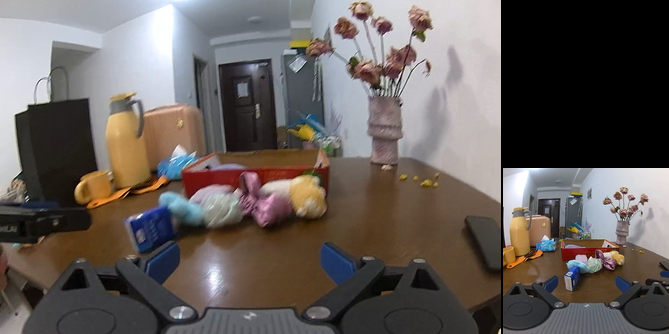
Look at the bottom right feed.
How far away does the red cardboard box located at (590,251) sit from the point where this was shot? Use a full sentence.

The camera sees the red cardboard box located at (590,251) at a depth of 50.0 centimeters.

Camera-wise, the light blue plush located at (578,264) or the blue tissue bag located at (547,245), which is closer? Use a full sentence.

Of the light blue plush located at (578,264) and the blue tissue bag located at (547,245), the camera is closer to the light blue plush.

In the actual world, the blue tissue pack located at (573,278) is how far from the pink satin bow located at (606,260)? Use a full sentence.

The blue tissue pack located at (573,278) and the pink satin bow located at (606,260) sit about 20.2 centimeters from each other.

